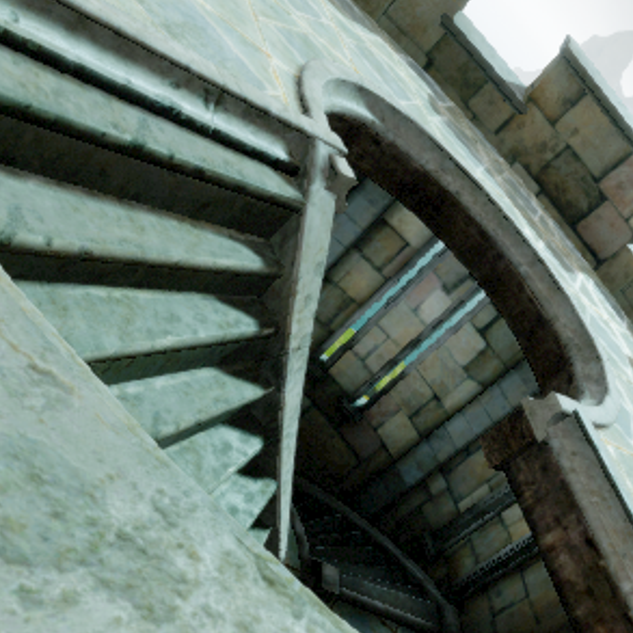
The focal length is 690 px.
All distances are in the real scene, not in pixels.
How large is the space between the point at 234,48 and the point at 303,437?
27.1 ft

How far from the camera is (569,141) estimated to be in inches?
366

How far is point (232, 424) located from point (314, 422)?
772 cm

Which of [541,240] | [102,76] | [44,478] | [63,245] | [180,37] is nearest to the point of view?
[44,478]

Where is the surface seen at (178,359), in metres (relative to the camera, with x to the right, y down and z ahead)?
(-0.68, 0.26, 3.76)

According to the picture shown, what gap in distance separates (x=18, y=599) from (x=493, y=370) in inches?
371

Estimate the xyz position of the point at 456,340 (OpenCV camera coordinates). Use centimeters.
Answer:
(217, 40, 1046)

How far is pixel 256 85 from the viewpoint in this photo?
4.47 metres

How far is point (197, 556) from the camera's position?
1.58m

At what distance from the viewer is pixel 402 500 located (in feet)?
35.7

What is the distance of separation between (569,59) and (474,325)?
11.9 ft

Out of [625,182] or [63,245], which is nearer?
[63,245]

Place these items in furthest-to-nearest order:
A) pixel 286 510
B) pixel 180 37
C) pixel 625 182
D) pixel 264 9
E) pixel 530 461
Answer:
pixel 625 182 > pixel 264 9 > pixel 286 510 > pixel 530 461 > pixel 180 37

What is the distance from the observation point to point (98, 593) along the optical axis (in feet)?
4.48

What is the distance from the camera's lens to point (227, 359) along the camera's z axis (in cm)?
418

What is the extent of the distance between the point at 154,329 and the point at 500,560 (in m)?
7.38

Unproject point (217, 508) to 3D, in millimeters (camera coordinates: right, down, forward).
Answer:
(-240, 485, 1720)

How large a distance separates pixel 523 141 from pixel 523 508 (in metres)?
6.37

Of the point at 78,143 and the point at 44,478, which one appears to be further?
the point at 78,143

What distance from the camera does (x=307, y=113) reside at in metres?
4.66

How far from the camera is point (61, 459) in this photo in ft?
5.09

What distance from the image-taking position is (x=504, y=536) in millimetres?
9287
